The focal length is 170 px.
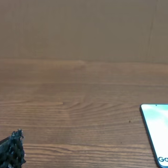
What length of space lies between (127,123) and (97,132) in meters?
0.067

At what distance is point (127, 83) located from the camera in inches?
18.73

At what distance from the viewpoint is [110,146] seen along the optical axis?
29.3 cm

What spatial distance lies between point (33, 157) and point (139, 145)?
178 millimetres

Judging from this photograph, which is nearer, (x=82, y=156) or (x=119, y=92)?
(x=82, y=156)

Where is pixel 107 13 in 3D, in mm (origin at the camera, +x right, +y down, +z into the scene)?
(77, -225, 538)

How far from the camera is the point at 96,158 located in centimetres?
27.5

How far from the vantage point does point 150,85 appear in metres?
0.461

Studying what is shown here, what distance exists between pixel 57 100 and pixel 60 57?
253mm

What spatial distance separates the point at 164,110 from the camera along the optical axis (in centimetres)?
35.5

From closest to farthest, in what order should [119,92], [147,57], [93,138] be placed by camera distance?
[93,138], [119,92], [147,57]

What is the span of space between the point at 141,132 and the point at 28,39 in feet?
1.581

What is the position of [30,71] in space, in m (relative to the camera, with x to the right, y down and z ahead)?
(-0.164, -0.038, 0.554)

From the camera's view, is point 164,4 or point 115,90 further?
point 164,4

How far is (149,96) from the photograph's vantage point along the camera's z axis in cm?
41.8

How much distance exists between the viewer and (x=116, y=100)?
408mm

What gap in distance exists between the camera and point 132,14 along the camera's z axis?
1.737ft

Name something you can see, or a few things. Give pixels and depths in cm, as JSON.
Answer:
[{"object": "phone", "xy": [163, 133], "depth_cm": 30.2}, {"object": "brown board wall", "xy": [105, 20], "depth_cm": 54.9}]
